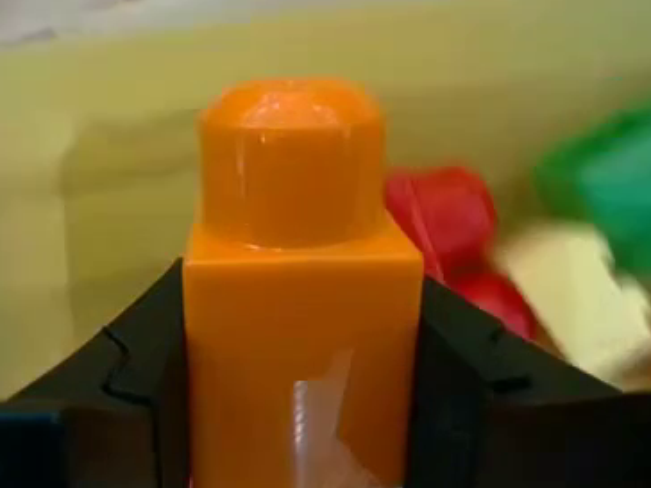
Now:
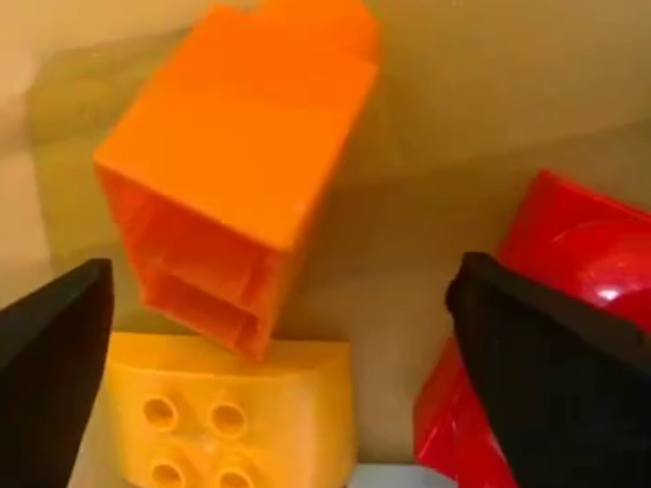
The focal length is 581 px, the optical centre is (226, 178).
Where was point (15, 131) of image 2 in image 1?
[53, 183]
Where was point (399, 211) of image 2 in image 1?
hidden
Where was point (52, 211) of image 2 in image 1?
[75, 246]
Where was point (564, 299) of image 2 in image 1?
on the gripper
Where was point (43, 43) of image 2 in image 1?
[82, 118]
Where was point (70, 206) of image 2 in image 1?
[90, 242]
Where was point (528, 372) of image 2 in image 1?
on the gripper
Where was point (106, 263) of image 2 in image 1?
on the gripper
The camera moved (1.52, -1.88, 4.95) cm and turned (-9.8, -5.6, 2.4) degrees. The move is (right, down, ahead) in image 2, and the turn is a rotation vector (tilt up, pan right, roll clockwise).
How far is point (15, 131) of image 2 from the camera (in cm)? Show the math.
In image 1: (53, 183)
Lens distortion: small
With the camera's turn undone = (53, 183) rotated by (9.8, 5.6, -2.4) degrees = (110, 90)
Shift in x = 110 - 15 = 95 px
Pixels from centre = 110 - 226 = -116 px
Depth = (focal length × move right - pixels from centre × move ahead) / shift = (581 × 1.52 - (-116) × 4.95) / 95 = (883.12 - (-574.2)) / 95 = 1457.32 / 95 = 15.3 cm
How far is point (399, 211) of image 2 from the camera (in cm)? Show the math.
In image 1: hidden, so can't triangulate
Depth ≈ 13.1 cm
